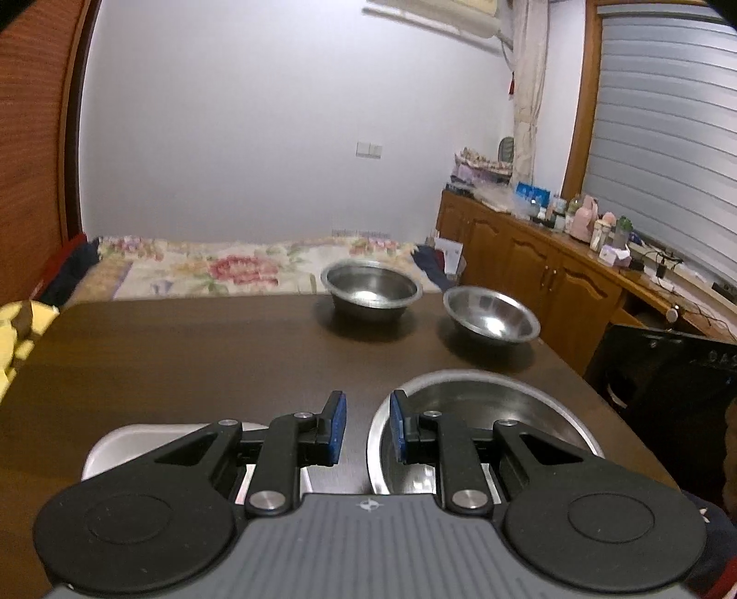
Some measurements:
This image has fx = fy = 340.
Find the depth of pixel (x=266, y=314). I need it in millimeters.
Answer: Around 417 mm.
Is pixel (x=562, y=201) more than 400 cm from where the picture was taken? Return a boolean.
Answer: False
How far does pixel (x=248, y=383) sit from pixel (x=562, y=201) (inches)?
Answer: Around 79.3 in.
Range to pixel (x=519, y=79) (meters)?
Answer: Around 1.718 m.
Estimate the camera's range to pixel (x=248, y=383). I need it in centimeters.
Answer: Around 30.6 cm.
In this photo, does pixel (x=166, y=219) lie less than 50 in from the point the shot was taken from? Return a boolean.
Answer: False
